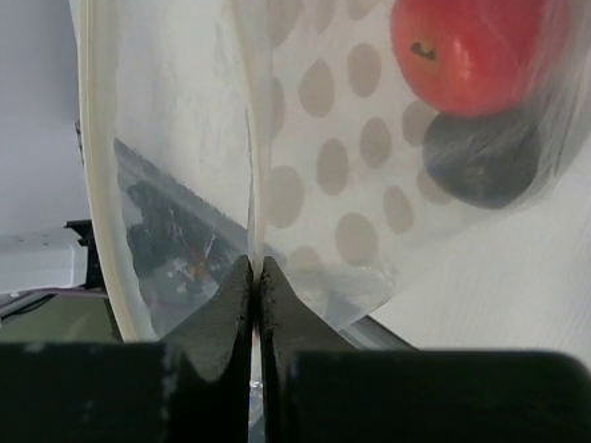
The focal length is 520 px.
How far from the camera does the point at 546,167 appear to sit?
311 millimetres

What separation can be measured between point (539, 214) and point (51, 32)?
0.729 meters

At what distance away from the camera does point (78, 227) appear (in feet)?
1.899

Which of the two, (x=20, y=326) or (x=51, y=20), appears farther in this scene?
(x=20, y=326)

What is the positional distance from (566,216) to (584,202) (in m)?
0.015

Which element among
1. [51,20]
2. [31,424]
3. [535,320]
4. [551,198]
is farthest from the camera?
[51,20]

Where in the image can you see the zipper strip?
(251, 144)

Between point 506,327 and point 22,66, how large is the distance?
738 millimetres

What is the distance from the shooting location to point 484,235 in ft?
1.187

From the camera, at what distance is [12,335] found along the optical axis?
91.6cm

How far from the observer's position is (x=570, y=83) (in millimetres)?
282

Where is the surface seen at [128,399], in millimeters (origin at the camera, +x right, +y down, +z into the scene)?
(-10, 11, 32)

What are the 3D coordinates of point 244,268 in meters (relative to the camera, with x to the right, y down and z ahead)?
(-0.013, 0.012, 0.129)

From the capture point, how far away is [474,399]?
0.034 meters

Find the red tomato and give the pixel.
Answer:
(479, 27)

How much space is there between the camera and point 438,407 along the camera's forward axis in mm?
33

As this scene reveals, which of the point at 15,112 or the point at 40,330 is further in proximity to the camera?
the point at 40,330

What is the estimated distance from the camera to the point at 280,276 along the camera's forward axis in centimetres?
12.5
